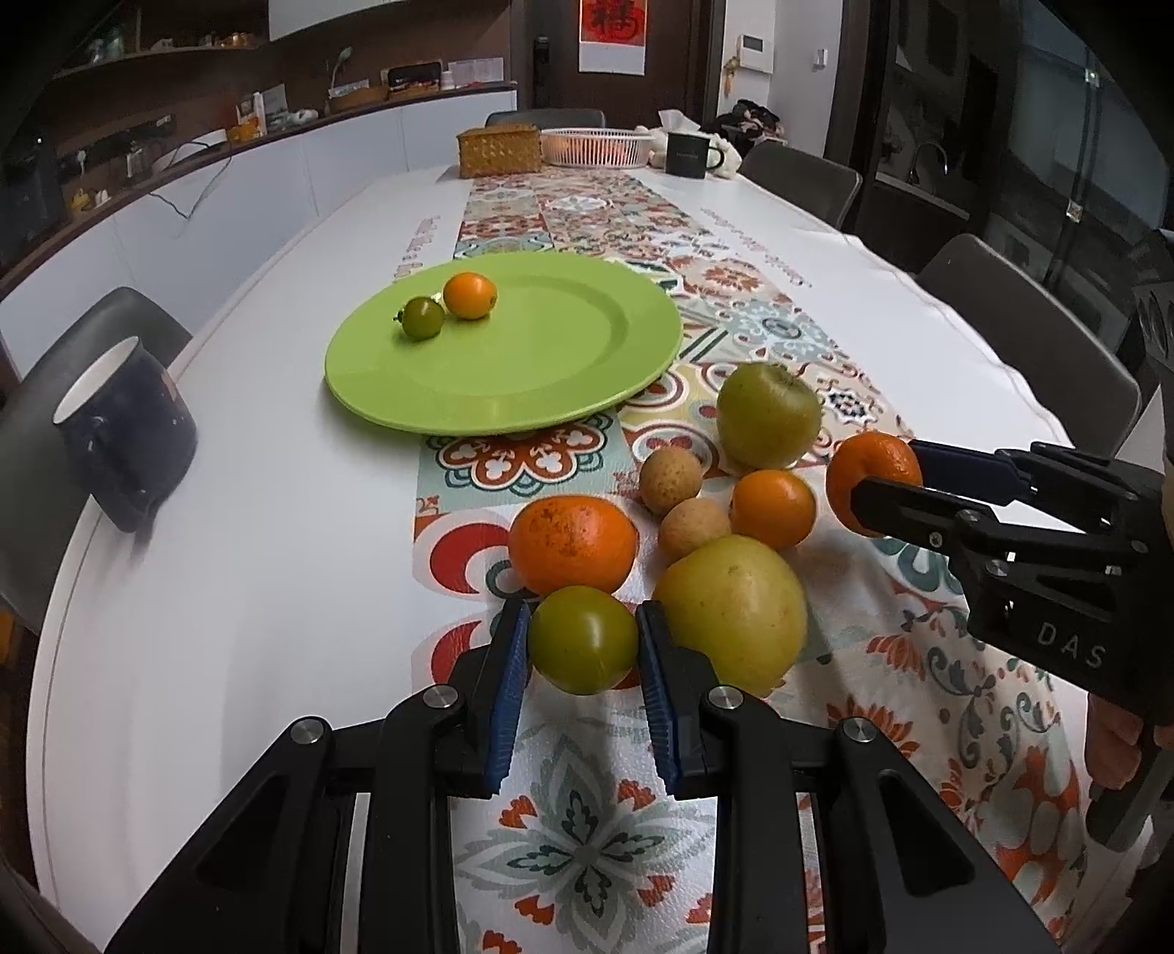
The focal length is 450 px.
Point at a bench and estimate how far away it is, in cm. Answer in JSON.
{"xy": [257, 551], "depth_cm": 16.9}
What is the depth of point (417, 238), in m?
0.430
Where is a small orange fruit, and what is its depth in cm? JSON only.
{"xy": [470, 294], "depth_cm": 26.1}
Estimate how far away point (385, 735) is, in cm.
6.4
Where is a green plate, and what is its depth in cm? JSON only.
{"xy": [507, 397], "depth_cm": 22.0}
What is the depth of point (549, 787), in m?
0.119
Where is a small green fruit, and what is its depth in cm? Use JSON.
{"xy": [584, 639], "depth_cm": 10.6}
